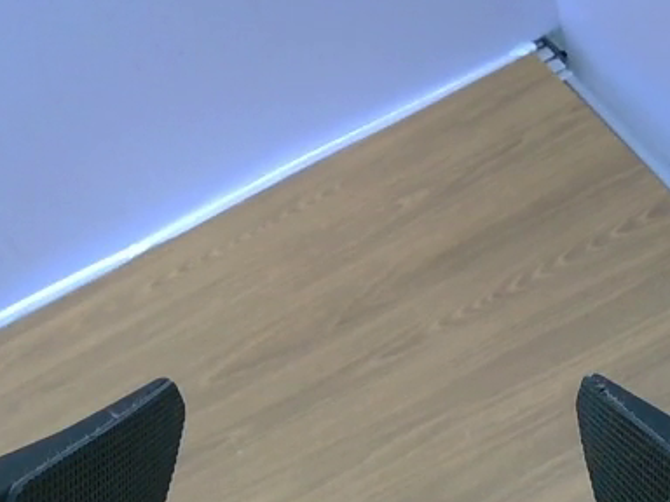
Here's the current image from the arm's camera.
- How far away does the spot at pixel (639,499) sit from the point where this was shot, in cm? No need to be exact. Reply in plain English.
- Looking through the camera, the spot at pixel (639,499) is about 11 cm away.
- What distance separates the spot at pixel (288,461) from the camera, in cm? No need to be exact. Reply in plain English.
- The distance from the camera to the spot at pixel (288,461) is 54 cm.
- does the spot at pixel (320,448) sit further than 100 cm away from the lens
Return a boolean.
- false
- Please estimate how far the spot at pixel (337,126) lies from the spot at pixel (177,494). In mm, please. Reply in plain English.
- The direct distance between the spot at pixel (337,126) and the spot at pixel (177,494) works out to 444 mm.
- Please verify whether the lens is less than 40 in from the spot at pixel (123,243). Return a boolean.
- true
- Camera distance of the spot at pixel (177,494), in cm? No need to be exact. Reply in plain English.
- The spot at pixel (177,494) has a depth from the camera of 57 cm.
